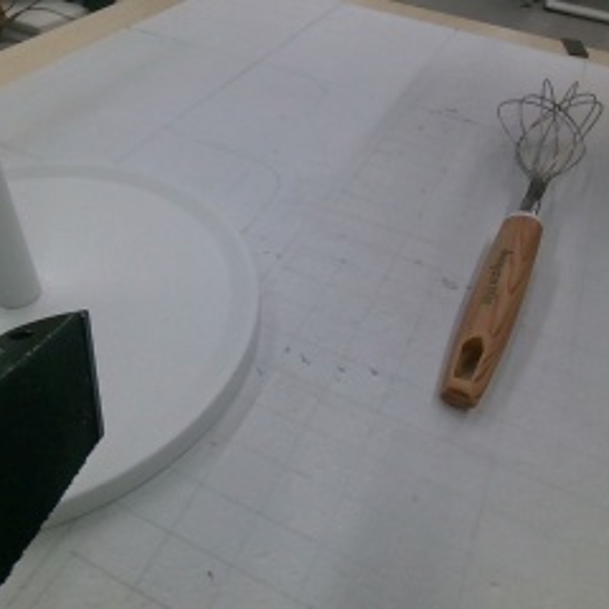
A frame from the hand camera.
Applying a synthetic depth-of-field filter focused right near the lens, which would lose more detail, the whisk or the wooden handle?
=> the whisk
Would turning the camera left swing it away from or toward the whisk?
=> away from
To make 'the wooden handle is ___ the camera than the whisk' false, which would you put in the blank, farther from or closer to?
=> farther from
